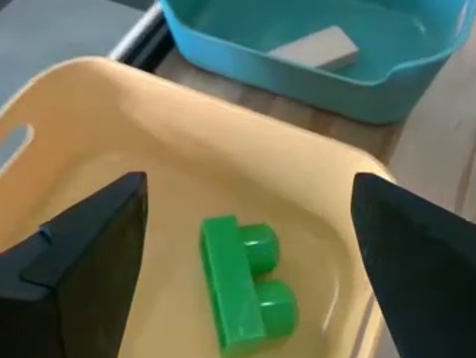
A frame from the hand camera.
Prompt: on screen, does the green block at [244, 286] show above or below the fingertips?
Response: The green block at [244, 286] appears below the fingertips in the 2D image.

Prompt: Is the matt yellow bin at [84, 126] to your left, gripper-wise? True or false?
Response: true

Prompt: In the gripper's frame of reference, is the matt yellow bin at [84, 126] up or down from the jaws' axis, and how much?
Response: It's 5.1 cm down.

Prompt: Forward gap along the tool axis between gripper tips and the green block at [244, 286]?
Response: Looks like 8.8 cm.

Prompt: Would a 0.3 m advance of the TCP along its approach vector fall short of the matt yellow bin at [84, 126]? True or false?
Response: false

